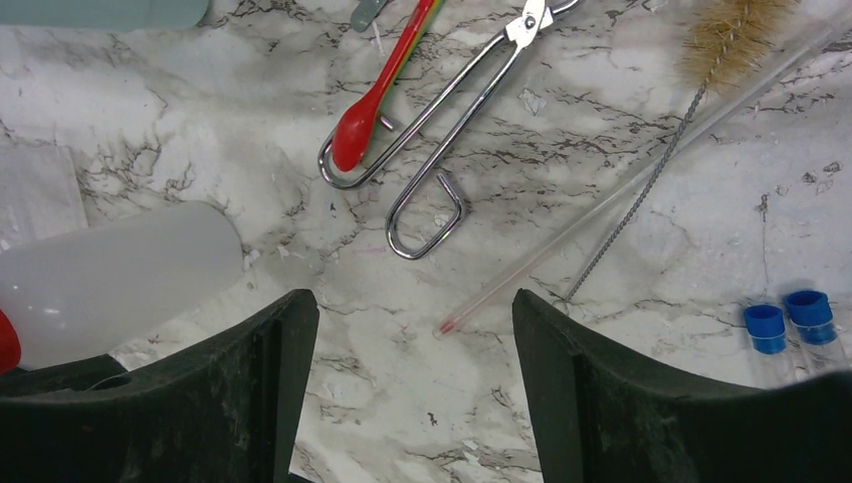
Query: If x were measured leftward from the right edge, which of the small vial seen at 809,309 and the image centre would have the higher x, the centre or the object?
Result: The centre
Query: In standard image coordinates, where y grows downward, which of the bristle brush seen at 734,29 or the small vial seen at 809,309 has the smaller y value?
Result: The bristle brush
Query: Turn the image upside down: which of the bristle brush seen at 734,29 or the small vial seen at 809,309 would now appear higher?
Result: The small vial
